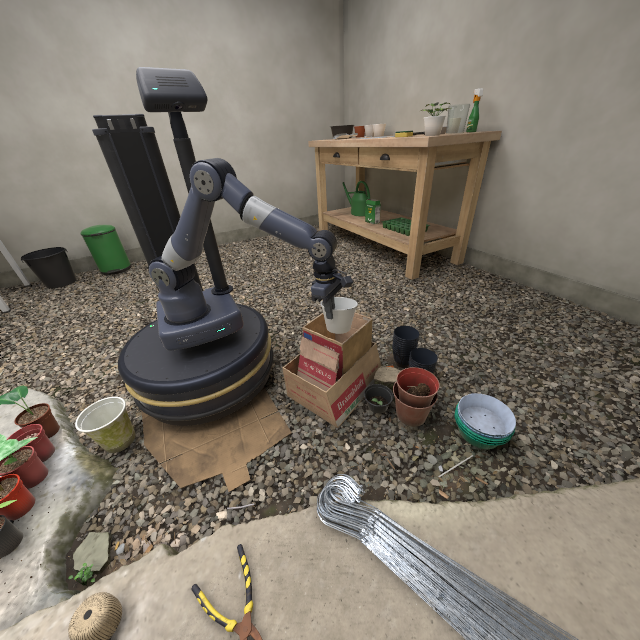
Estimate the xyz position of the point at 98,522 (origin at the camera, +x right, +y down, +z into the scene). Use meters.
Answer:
(-0.662, 0.606, 0.856)

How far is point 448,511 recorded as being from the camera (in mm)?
739

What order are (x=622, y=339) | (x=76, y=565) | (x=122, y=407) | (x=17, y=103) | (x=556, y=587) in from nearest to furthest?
(x=556, y=587) < (x=76, y=565) < (x=122, y=407) < (x=622, y=339) < (x=17, y=103)

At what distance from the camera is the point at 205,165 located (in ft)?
2.320

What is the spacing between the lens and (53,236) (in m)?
2.417

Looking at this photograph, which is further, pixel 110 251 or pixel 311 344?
pixel 110 251

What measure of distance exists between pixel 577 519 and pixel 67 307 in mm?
2830

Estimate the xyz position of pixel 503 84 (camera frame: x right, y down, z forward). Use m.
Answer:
(1.098, -1.409, 1.712)

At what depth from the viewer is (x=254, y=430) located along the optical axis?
1.076 meters

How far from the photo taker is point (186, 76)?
0.828 m

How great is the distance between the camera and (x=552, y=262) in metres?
1.763

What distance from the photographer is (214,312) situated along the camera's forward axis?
1059mm

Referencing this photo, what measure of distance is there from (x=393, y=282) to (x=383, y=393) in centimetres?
111.3

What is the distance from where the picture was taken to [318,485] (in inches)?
35.41

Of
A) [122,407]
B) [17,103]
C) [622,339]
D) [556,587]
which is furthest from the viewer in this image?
[17,103]

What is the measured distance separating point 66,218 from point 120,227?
0.373m

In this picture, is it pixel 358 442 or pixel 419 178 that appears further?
pixel 419 178

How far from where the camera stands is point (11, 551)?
740mm

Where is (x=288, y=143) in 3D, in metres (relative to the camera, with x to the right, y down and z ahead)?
(-0.324, -1.816, 2.944)

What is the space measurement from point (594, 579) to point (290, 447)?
80.8 centimetres

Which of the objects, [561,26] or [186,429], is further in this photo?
[561,26]

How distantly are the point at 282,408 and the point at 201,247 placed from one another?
684 millimetres

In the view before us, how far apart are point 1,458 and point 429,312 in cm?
183.1
